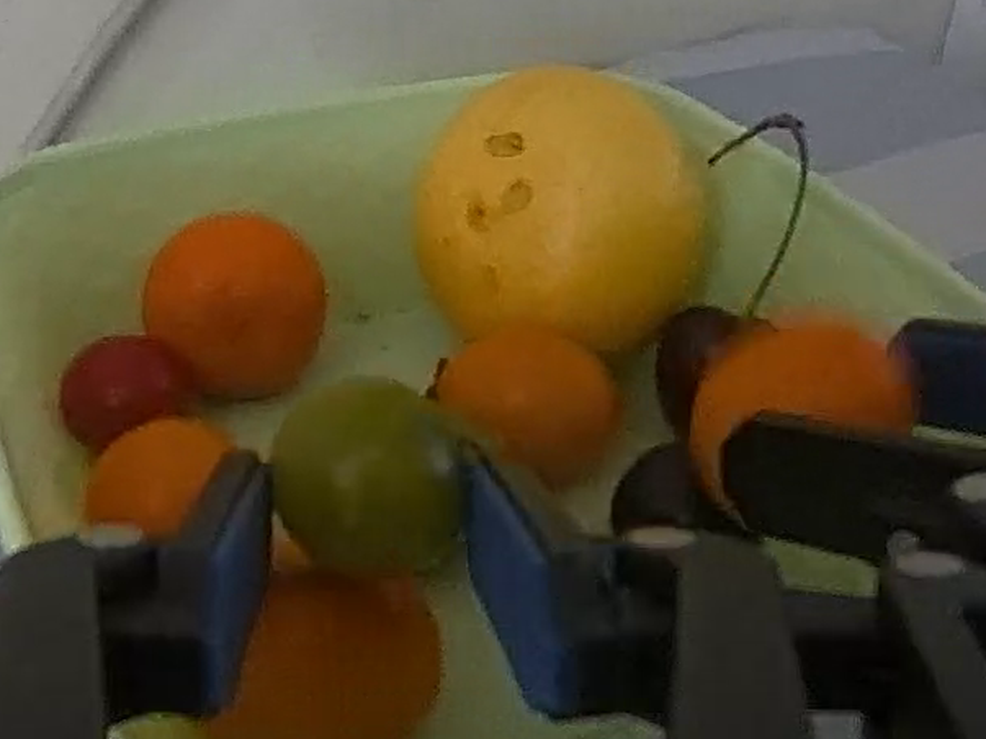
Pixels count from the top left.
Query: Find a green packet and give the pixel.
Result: I don't see a green packet.
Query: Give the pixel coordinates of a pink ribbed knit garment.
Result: I don't see a pink ribbed knit garment.
